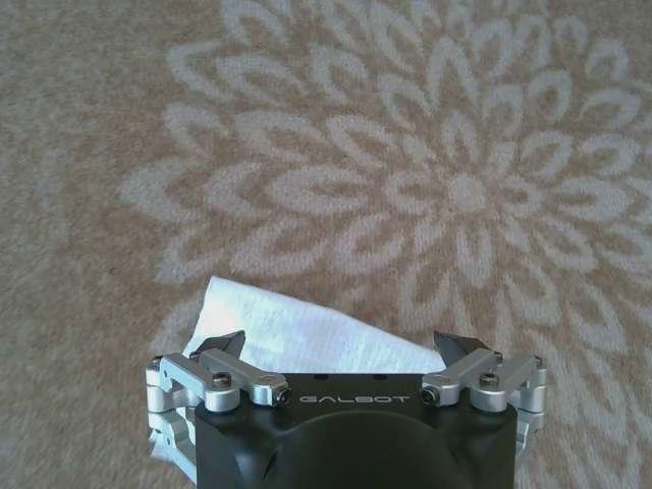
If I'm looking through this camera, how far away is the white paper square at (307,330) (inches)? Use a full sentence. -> The white paper square at (307,330) lies at roughly 9.4 in from the camera.
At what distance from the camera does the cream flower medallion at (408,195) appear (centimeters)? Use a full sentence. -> The estimated depth of the cream flower medallion at (408,195) from the camera is 28.2 cm.
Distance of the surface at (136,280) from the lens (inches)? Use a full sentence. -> Relative to the camera, the surface at (136,280) sits at a depth of 9.3 in.
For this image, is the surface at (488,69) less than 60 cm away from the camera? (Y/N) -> Y
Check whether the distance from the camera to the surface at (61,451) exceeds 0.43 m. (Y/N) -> N
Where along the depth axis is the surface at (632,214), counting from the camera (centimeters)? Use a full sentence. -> Measured from the camera, the surface at (632,214) is 31.1 cm away.
